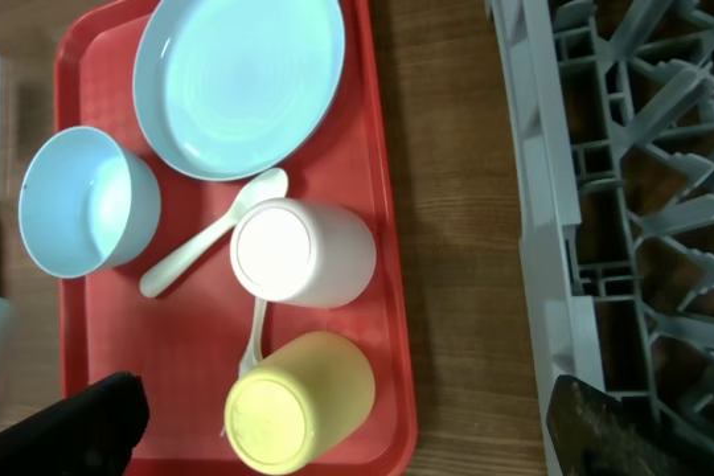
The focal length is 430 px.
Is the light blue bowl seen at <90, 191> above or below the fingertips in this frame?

above

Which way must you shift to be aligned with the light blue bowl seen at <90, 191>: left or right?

left

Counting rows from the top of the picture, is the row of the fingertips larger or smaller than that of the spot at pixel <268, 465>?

smaller

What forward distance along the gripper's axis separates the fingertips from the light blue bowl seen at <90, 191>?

288 millimetres

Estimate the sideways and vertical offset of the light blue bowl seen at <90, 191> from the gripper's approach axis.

227 millimetres to the left; 49 millimetres down

